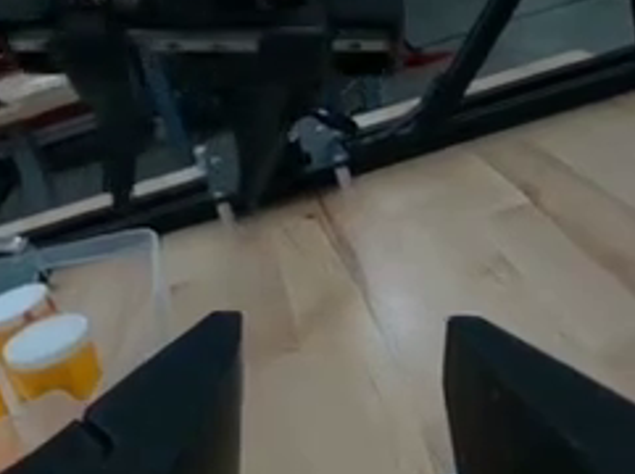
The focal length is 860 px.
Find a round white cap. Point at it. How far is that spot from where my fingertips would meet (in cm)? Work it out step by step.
Where the fingertips would meet: at (362, 363), depth ≈ 11.0 cm
Round white cap: at (56, 335), depth ≈ 45.1 cm
Forward = object depth − fingertip depth = 45.1 − 11.0 = 34.1 cm
Right of the fingertips ≈ -13.0 cm
Down from the fingertips ≈ 4.5 cm
Straight-line distance = √(forward² + right² + down²) = √(34.1² + (-13.0)² + 4.5²) = 36.8 cm
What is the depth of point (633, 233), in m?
0.531
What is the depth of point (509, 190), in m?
0.649
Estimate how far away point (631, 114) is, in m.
0.729
